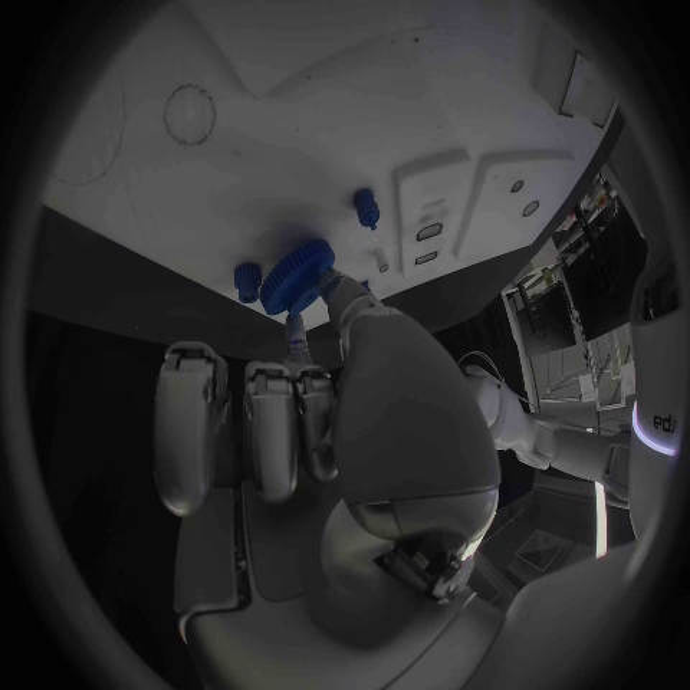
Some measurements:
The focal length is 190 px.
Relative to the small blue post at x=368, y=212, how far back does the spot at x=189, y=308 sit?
52 millimeters
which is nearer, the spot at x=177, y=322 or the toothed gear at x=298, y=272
the toothed gear at x=298, y=272
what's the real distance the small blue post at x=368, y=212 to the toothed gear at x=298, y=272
55 millimeters
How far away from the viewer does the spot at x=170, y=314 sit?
153 millimeters
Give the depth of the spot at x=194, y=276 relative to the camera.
123 millimeters
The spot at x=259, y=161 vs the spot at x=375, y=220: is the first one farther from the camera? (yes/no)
no
